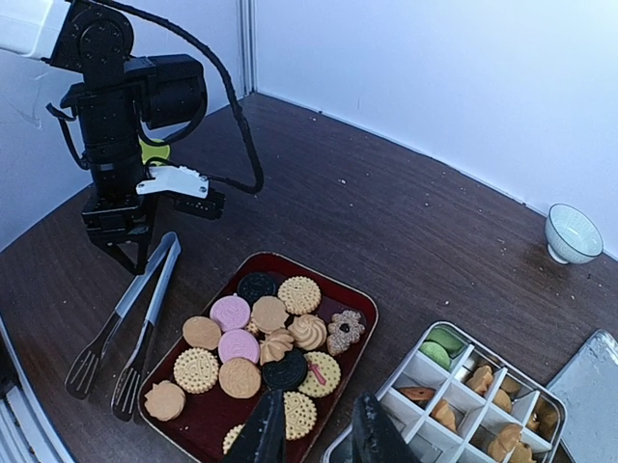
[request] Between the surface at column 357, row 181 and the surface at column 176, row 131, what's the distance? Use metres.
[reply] Somewhere around 0.405m.
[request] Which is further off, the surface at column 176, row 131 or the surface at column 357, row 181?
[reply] The surface at column 176, row 131.
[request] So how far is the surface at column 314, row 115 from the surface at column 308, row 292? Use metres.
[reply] It's about 0.448m.
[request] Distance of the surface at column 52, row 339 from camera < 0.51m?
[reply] Yep
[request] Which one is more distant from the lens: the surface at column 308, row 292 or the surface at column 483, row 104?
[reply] My answer is the surface at column 483, row 104.
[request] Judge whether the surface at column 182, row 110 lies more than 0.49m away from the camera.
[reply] Nope
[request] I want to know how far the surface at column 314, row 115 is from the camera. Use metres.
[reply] 0.679m.
